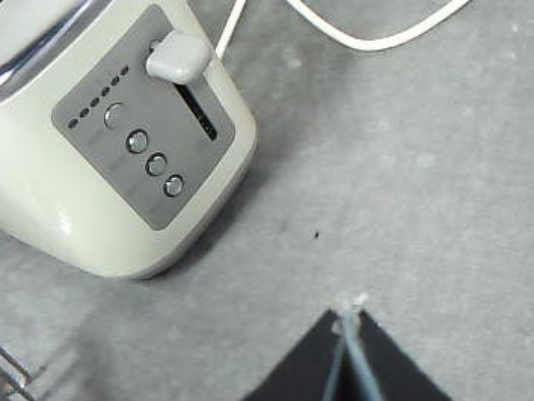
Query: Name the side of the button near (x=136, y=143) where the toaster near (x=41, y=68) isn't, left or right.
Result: Right
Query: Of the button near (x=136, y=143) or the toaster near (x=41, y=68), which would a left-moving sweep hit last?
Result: The toaster
